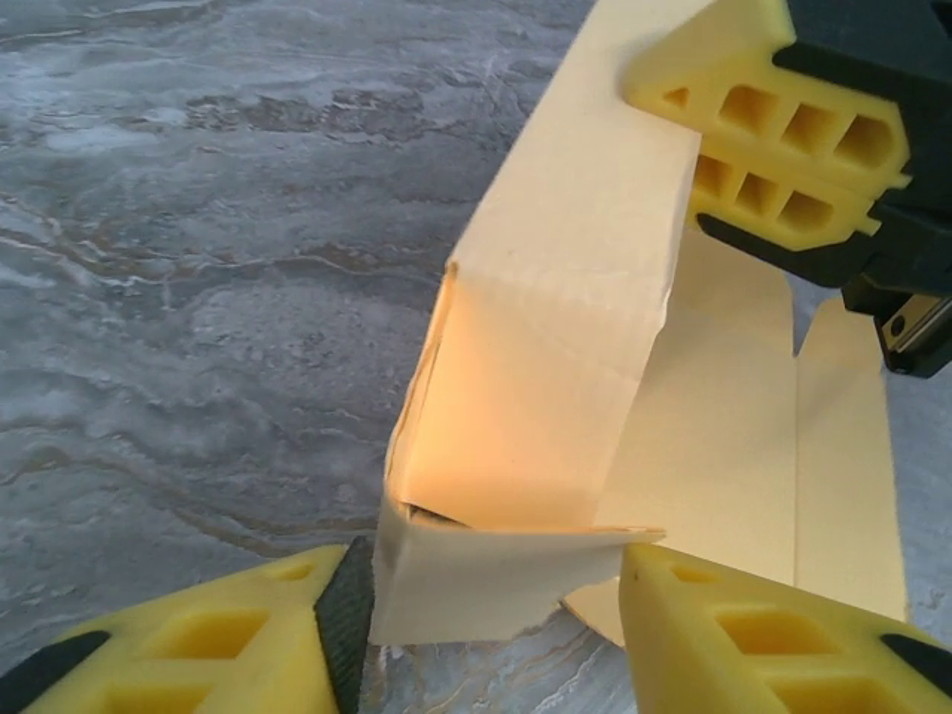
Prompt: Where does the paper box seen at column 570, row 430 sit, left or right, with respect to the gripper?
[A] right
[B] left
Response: [A]

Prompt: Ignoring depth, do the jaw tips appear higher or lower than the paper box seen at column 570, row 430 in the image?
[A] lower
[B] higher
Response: [A]

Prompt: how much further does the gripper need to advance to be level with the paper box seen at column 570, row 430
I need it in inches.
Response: 0.6 inches

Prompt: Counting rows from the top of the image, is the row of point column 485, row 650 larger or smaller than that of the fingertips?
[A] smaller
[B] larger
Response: [B]

